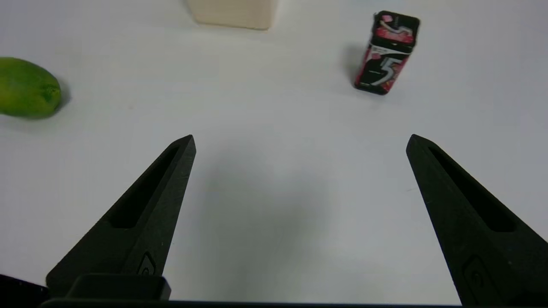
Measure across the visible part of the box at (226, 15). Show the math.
Physical span ≈ 11.3 cm
Endpoints: (190, 15), (274, 15)
Span in pixels = 274 − 190 = 84 px
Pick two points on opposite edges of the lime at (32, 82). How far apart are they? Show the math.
Physical span ≈ 5.9 cm
Endpoints: (32, 63), (32, 119)
Span in pixels = 119 − 63 = 56 px
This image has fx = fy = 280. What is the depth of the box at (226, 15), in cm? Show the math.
Distance = focal length × physical span ÷ span in pixels = 280 × 11.3 ÷ 84 = 37.7 cm
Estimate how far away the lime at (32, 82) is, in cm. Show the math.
Distance = focal length × physical span ÷ span in pixels = 280 × 5.9 ÷ 56 = 29.5 cm
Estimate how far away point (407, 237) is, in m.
0.269
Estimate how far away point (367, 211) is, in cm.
27.9
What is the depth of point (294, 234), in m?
0.271
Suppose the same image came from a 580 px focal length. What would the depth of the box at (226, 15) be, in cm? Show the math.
Distance = focal length × physical span ÷ span in pixels = 580 × 11.3 ÷ 84 = 78.0 cm
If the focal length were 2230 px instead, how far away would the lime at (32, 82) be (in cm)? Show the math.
Distance = focal length × physical span ÷ span in pixels = 2230 × 5.9 ÷ 56 = 234.9 cm
